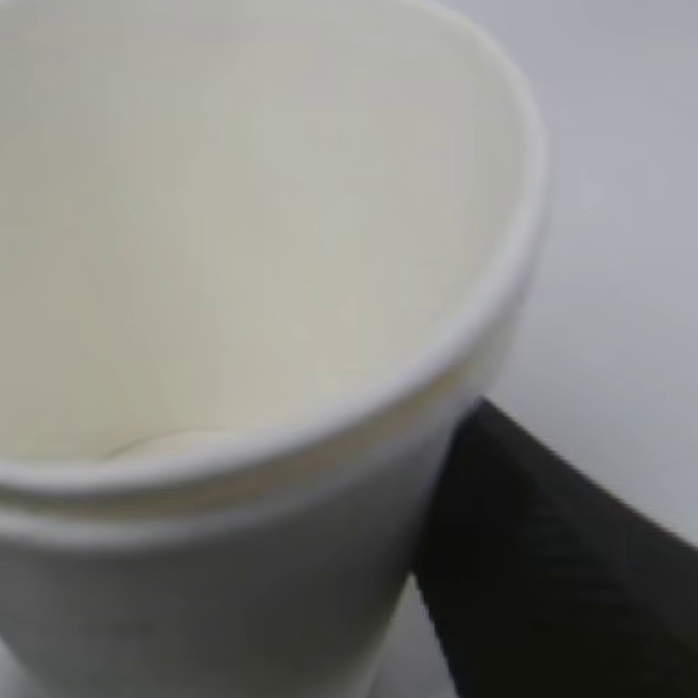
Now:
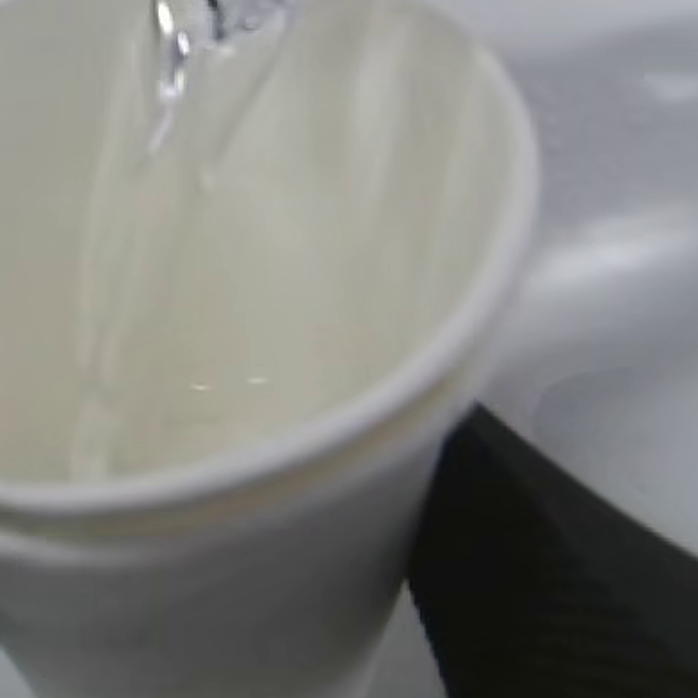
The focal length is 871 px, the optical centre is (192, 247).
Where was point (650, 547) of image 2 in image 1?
on the gripper
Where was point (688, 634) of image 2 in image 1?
on the gripper
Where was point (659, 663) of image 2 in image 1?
on the gripper
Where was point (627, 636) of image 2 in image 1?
on the gripper
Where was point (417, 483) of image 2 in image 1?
on the gripper
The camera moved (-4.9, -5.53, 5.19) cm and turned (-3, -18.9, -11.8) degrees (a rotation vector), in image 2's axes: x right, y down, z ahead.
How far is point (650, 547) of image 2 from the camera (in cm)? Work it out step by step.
Match in image 1: it moves with the camera, so can't triangulate
Depth ≈ 7.8 cm
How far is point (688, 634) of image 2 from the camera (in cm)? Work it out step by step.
Match in image 1: it moves with the camera, so can't triangulate
Depth ≈ 6.4 cm
